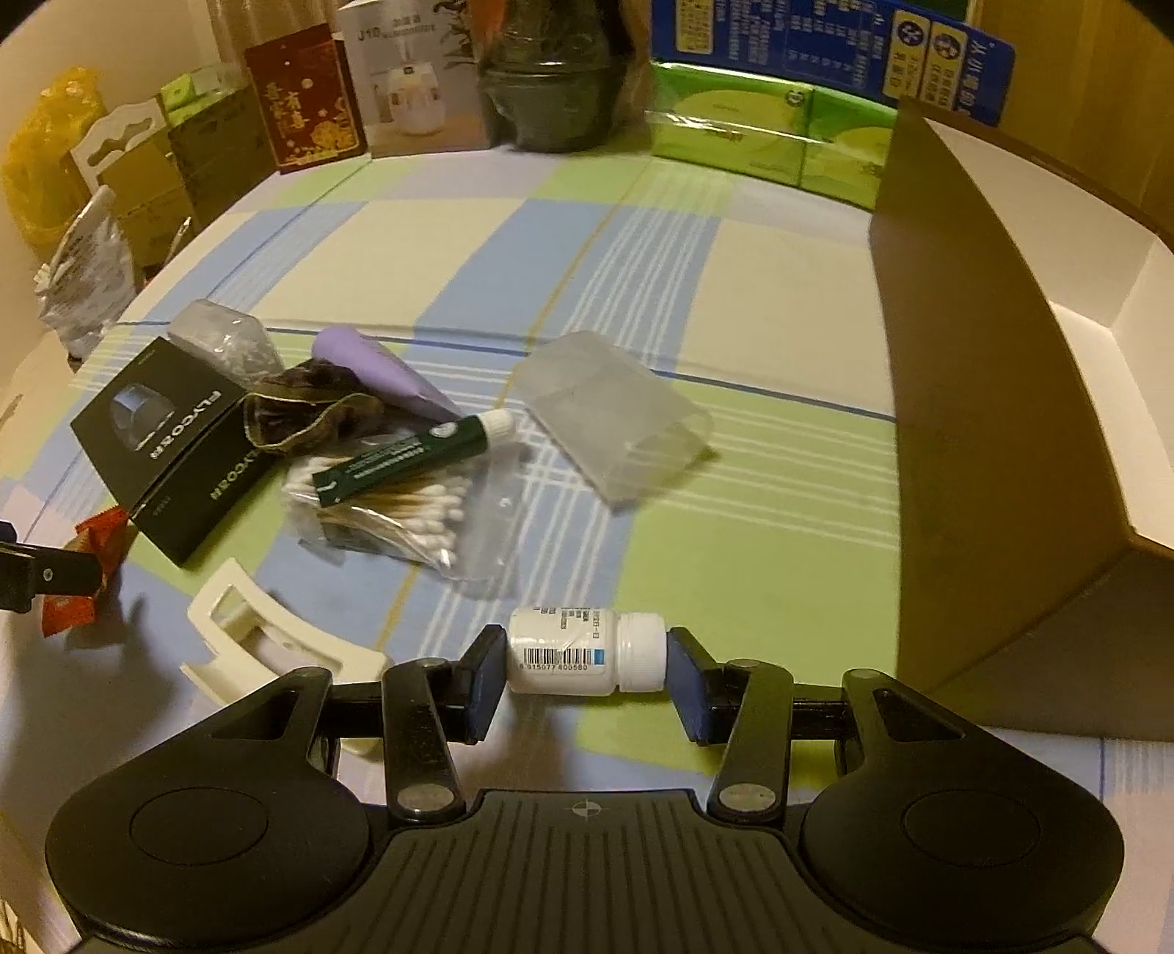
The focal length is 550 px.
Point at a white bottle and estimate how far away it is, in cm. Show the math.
Position in the image: (560, 650)
Endpoints: (587, 608), (587, 695)
Size in the image = 695 - 608 = 87 px
Real size: about 2.4 cm
Distance from the camera = focal length * real size / size in the image = 550 * 2.4 / 87 = 15.2 cm
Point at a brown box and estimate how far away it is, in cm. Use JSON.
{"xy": [1029, 293], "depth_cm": 10.8}
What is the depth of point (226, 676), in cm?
14.9
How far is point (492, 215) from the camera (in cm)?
36.1
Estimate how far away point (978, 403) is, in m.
0.142
